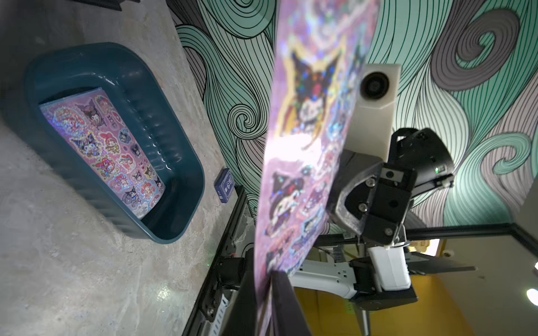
1. Quick one: fingertip distance to the pink sticker sheet seen at [83, 116]?
[A] 0.29 m [B] 0.20 m [C] 0.14 m [D] 0.10 m
A
2. Tell me which way, left or right, the TCP should go for the dark teal storage box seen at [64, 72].
[A] left [B] right
A
3. I need the approach-axis distance from the fingertips to the dark teal storage box.
[A] 0.39 m [B] 0.19 m
B
